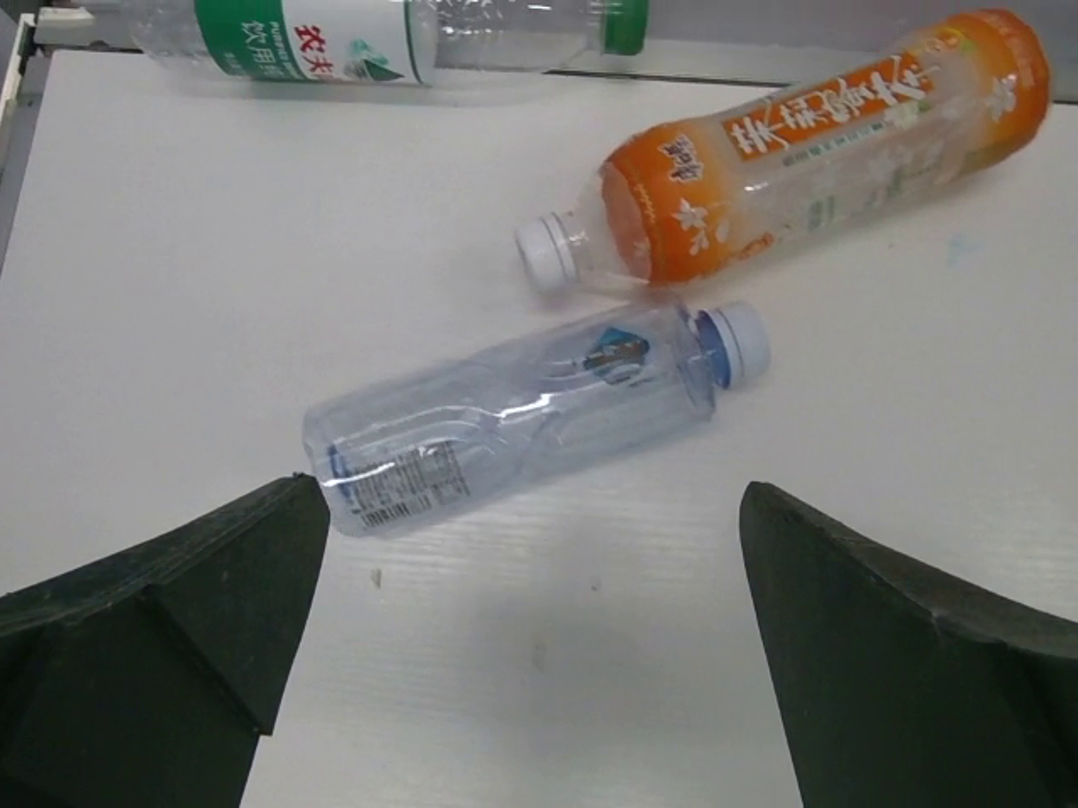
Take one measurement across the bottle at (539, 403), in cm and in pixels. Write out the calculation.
True span ≈ 5.4 cm
Edge pixels: (518, 339), (562, 472)
Span in the image = √((562 - 518)² + (472 - 339)²) = 140 px
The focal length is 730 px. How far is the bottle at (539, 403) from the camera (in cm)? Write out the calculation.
Distance = focal length · true span / span in the image = 730 · 5.4 / 140 = 28.2 cm
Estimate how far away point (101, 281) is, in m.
0.338
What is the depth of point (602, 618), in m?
0.303
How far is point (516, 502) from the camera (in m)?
0.313
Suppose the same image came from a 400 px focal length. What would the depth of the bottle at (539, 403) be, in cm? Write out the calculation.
Distance = focal length · true span / span in the image = 400 · 5.4 / 140 = 15.4 cm
